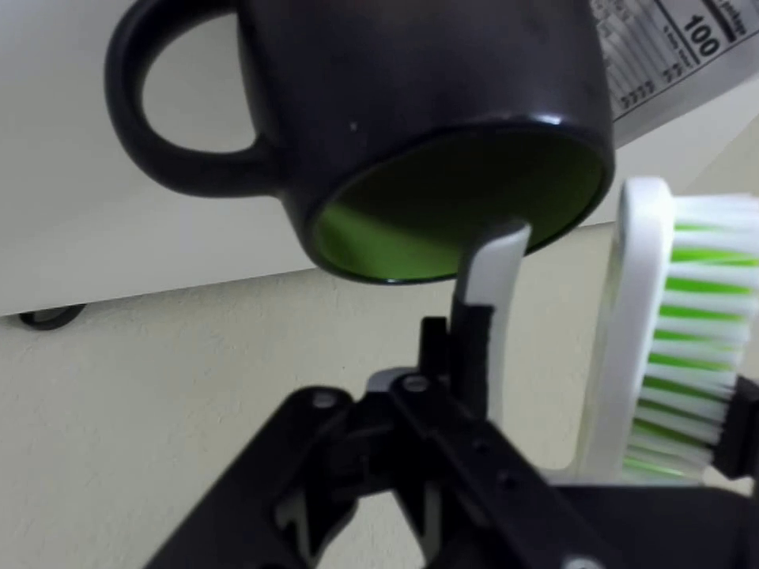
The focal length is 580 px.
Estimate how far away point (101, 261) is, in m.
0.35
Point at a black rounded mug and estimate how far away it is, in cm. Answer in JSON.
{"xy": [424, 72], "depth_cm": 12.8}
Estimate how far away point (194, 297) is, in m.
0.43
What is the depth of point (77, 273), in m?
0.36
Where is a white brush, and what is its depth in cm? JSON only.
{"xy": [658, 341], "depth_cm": 12.9}
